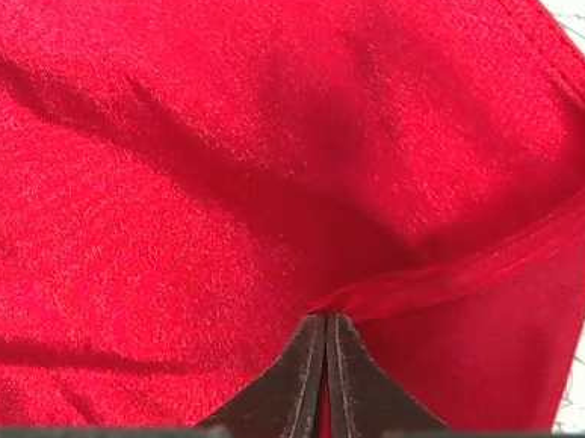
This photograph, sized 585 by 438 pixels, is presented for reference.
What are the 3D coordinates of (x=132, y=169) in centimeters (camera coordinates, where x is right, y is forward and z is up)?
(-4.1, 15.5, 1.2)

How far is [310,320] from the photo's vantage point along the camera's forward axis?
5.47 inches

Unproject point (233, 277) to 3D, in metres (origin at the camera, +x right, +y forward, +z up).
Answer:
(-0.015, 0.155, -0.015)

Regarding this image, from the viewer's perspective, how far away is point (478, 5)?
134mm

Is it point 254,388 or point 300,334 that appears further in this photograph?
point 300,334

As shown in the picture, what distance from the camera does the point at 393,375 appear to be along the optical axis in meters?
0.150

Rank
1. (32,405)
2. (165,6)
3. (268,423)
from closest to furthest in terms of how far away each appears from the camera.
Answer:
(268,423) < (165,6) < (32,405)

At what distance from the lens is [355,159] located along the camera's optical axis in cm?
14.4

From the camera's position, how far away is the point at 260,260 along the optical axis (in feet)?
0.503

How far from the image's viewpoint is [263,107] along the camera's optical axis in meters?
0.146

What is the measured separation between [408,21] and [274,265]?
2.64 inches

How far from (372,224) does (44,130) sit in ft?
0.288

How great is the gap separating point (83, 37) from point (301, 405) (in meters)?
0.109

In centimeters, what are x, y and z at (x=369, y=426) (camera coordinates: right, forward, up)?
(1.0, 7.8, -2.8)

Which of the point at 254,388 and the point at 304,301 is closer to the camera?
the point at 254,388

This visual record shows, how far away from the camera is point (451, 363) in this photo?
0.146m

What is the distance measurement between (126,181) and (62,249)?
0.027 meters

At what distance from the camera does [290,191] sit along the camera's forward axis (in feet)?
0.486

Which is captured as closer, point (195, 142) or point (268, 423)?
point (268, 423)

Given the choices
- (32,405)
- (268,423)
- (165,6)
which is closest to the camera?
(268,423)

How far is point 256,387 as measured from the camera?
0.096m

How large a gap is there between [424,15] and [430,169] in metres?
0.035
